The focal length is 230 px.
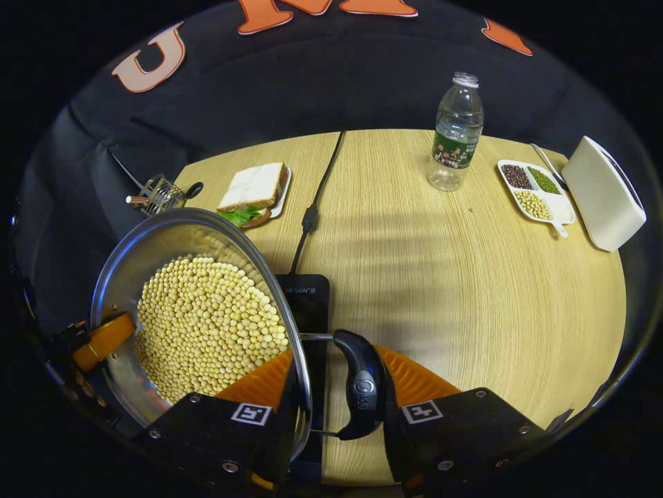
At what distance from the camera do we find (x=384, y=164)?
37.6 centimetres

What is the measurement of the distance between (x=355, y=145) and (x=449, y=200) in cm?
22.8

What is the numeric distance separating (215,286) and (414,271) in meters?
0.225

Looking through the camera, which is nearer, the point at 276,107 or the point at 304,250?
the point at 304,250

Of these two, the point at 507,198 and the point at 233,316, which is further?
the point at 507,198

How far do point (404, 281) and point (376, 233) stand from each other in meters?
0.085

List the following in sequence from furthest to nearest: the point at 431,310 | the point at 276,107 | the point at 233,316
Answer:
the point at 276,107, the point at 431,310, the point at 233,316

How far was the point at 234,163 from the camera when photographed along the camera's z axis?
0.483m

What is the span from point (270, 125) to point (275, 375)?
0.692m

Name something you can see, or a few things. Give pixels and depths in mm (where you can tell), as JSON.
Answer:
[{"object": "black induction cooktop", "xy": [304, 294]}, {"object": "white box", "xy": [601, 194]}, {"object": "wooden table", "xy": [443, 277], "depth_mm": 259}, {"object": "sandwich", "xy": [253, 190]}, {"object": "divided dish", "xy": [536, 190]}, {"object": "water bottle", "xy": [456, 131]}]

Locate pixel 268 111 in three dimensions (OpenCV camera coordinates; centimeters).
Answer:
(-16.7, -43.9, 50.6)

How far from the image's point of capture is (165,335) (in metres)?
0.170

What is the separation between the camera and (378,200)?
0.336 metres

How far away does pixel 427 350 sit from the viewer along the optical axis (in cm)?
21.7

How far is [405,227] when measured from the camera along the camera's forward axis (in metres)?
0.304

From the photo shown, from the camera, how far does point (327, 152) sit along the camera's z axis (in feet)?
1.380

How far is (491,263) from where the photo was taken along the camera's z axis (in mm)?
253

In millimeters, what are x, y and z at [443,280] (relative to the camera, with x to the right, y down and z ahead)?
(139, 41, 257)
